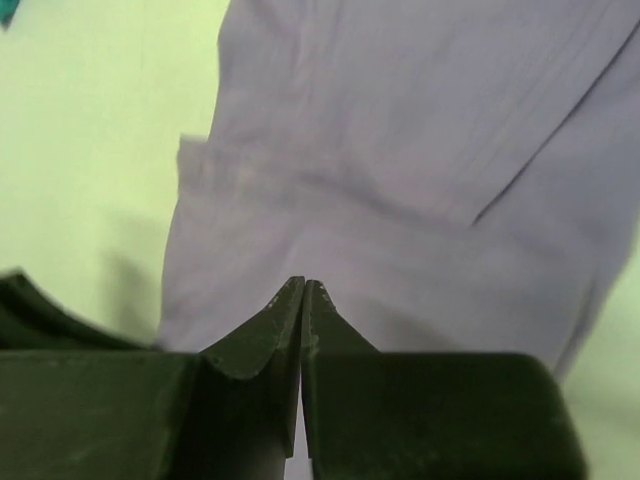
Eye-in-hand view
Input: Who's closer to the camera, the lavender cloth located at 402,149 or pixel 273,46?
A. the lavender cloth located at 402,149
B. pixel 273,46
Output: A
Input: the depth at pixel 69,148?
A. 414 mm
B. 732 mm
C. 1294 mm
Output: A
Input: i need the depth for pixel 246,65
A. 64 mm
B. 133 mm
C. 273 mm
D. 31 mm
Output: C
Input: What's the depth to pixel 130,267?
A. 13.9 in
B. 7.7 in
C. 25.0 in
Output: A
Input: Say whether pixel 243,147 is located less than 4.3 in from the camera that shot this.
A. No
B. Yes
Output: A
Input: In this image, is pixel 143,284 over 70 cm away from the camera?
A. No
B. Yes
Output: A
